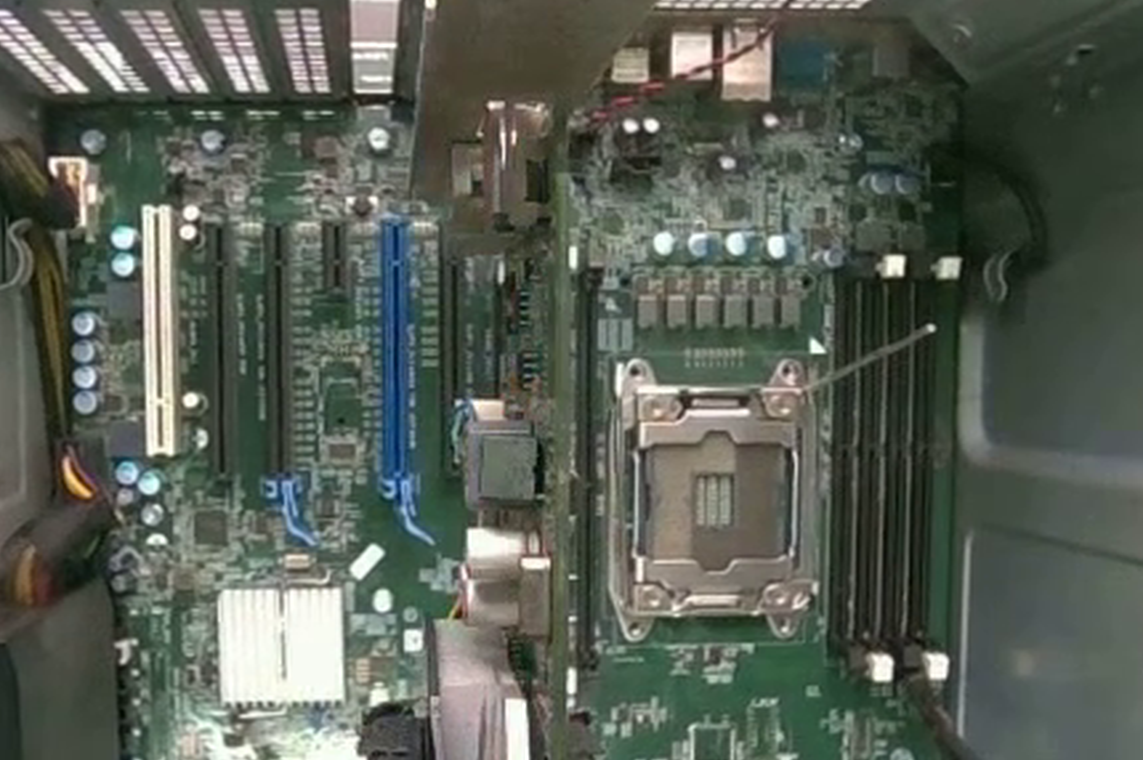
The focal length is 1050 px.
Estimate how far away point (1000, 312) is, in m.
0.36
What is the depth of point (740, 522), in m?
0.38
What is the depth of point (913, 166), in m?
0.38
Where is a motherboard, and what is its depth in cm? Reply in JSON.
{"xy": [317, 383], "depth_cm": 37.6}
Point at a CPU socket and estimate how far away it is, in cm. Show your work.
Position in the image: (713, 463)
Endpoints: (712, 389), (712, 615)
Apparent size = 615 - 389 = 226 px
Physical size ≈ 8.3 cm
Distance = focal length · physical size / apparent size = 1050 · 8.3 / 226 = 38.6 cm
